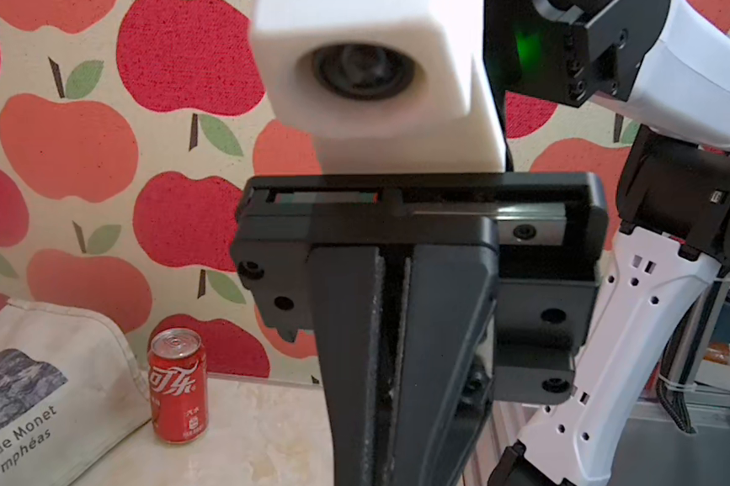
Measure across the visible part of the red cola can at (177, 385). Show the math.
Actual span ≈ 12.7 cm
Edges: (177, 327), (177, 444)
Span in pixels = 444 - 327 = 117 px
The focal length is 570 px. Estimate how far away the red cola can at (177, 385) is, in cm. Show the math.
Distance from the camera = focal length · actual span / span in pixels = 570 · 12.7 / 117 = 61.9 cm
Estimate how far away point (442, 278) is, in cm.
13.4
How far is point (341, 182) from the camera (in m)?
0.16
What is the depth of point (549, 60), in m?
0.23
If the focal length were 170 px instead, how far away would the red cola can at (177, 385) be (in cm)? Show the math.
Distance from the camera = focal length · actual span / span in pixels = 170 · 12.7 / 117 = 18.5 cm
